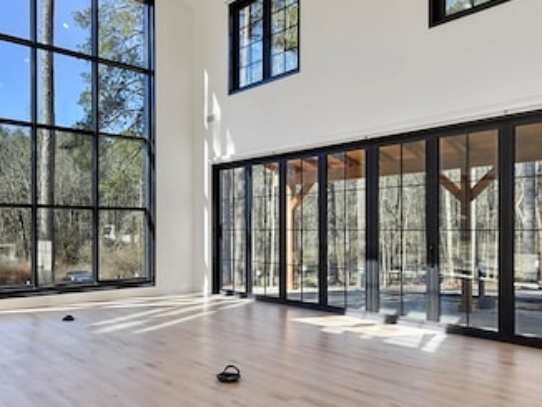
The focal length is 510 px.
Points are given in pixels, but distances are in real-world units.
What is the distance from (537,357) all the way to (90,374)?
3.88m

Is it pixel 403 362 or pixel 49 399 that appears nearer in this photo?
pixel 49 399

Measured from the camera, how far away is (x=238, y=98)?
27.2 feet

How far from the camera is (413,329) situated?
6029mm

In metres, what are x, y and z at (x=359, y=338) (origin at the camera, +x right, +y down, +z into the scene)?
(0.88, 1.40, 5.48)

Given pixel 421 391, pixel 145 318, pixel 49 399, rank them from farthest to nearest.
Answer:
1. pixel 145 318
2. pixel 421 391
3. pixel 49 399

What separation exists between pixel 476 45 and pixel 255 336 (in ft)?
12.4

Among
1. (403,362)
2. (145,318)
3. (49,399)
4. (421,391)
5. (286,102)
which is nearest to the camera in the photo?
(49,399)

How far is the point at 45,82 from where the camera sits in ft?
23.6

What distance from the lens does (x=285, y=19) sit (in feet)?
25.5

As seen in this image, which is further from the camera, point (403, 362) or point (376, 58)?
point (376, 58)

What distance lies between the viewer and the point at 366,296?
22.0 ft

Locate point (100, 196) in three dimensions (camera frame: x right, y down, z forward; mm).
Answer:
(-2708, -105, 7789)

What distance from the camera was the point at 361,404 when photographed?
3.43 m

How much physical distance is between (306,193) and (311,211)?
0.28 metres

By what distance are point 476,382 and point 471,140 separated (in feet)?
9.03

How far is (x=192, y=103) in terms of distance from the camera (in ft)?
29.8

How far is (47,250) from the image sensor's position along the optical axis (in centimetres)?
712

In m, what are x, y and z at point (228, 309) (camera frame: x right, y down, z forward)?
(-0.62, 1.49, 7.11)

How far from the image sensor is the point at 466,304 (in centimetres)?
584

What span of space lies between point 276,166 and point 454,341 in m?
3.56

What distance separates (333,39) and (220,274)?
4.16 m

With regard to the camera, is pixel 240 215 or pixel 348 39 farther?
pixel 240 215
